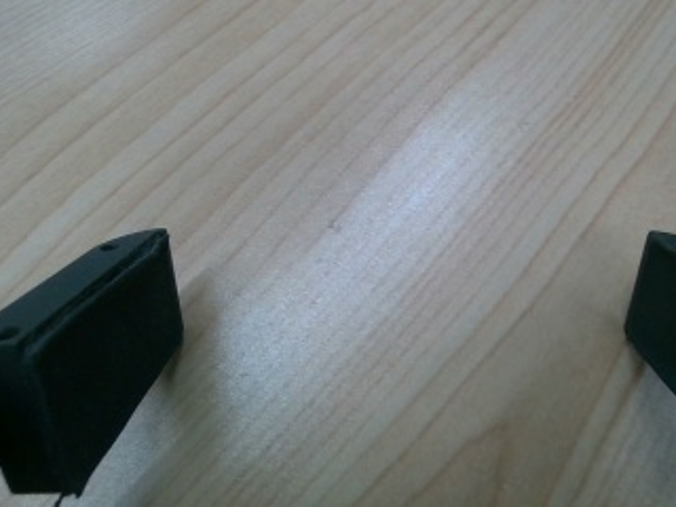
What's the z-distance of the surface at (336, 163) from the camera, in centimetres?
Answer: 11.5 centimetres
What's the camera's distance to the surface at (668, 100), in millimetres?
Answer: 117 millimetres
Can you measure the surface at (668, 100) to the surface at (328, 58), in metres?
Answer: 0.094 metres
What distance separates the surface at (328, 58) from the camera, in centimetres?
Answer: 12.8 centimetres
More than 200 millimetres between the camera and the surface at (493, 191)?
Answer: nope
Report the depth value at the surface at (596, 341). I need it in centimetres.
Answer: 9.5 centimetres
